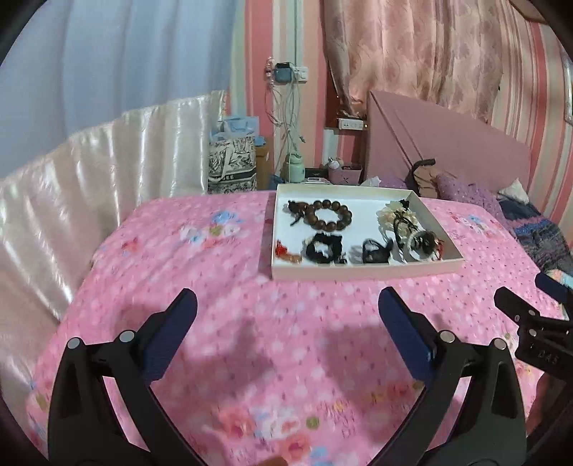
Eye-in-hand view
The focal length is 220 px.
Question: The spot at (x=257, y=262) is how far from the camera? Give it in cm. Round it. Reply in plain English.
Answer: In this image, the depth of the spot at (x=257, y=262) is roughly 34 cm.

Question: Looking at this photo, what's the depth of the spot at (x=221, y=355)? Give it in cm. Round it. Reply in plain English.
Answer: The camera sees the spot at (x=221, y=355) at a depth of 22 cm.

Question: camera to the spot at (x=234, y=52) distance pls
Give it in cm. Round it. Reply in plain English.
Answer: The camera is separated from the spot at (x=234, y=52) by 90 cm.

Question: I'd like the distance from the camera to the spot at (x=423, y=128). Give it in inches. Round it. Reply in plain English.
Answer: The depth of the spot at (x=423, y=128) is 42 in.

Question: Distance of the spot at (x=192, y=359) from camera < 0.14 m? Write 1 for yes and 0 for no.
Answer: 0

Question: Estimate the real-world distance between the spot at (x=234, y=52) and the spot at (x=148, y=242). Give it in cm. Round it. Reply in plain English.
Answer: The Euclidean distance from the spot at (x=234, y=52) to the spot at (x=148, y=242) measures 113 cm.

